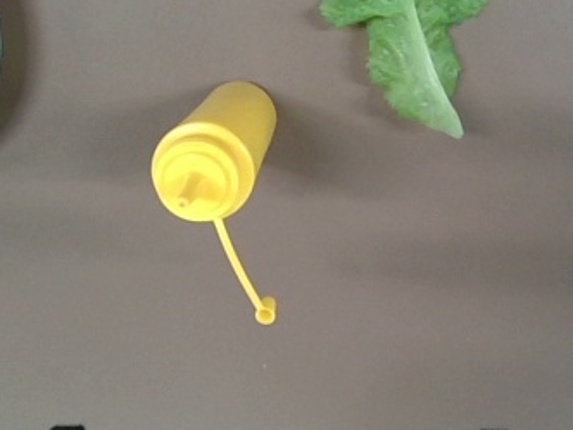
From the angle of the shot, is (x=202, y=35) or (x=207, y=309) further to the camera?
(x=207, y=309)

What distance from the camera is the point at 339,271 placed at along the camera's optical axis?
18.68 inches

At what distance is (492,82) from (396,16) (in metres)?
0.081

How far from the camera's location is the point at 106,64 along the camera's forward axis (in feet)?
1.431

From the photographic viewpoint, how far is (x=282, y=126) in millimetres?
442

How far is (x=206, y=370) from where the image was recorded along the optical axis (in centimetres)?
51.2

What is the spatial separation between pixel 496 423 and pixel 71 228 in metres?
0.349

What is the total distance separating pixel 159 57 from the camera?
17.01 inches

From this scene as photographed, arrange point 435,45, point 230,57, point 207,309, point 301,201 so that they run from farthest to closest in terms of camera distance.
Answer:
point 207,309, point 301,201, point 230,57, point 435,45

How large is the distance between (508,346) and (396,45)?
9.41 inches

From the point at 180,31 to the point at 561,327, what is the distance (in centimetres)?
33.7

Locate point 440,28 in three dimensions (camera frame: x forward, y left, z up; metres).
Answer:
(0.405, -0.096, 0.115)

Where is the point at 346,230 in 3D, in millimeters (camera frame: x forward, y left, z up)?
(463, -42, -11)

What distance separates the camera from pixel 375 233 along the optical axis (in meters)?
0.463

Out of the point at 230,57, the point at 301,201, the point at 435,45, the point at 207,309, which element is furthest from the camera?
the point at 207,309

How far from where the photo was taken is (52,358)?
1.699 ft

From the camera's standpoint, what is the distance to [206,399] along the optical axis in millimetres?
521

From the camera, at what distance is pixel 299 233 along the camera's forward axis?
0.467 m

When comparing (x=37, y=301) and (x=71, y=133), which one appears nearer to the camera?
(x=71, y=133)

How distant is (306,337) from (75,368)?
17.8cm

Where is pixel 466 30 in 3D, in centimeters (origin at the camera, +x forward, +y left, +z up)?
(41.1, -11.4, 11.6)

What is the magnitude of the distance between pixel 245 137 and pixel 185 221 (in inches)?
6.15
